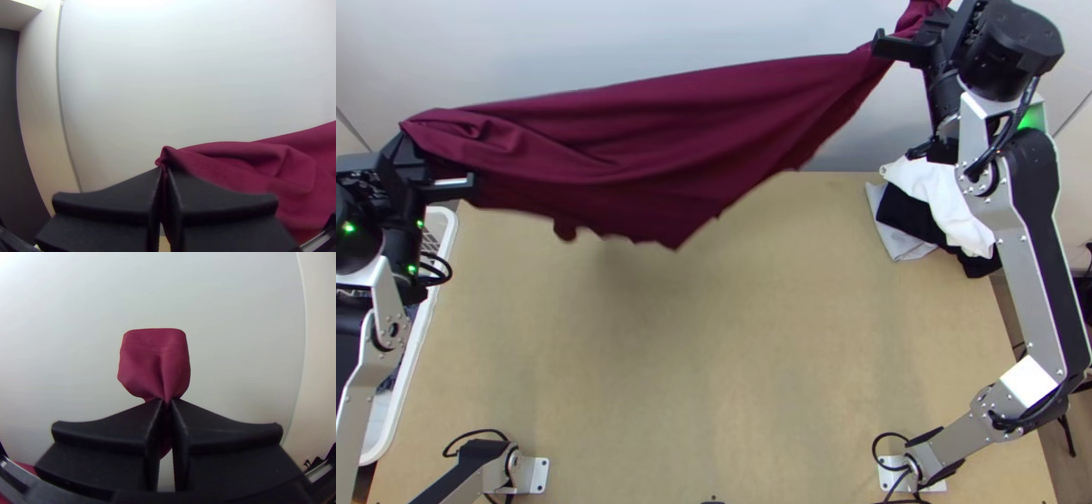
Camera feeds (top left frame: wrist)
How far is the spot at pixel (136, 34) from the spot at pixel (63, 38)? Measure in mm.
~444 mm
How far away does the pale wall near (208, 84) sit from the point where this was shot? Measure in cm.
It's about 52.3 cm away.
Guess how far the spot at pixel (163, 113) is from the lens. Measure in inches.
Roughly 22.6 in.
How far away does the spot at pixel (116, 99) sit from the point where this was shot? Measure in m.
0.604 m from the camera.
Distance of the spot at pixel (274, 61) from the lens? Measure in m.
The camera is 0.453 m from the spot at pixel (274, 61).
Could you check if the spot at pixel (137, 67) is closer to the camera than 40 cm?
nope
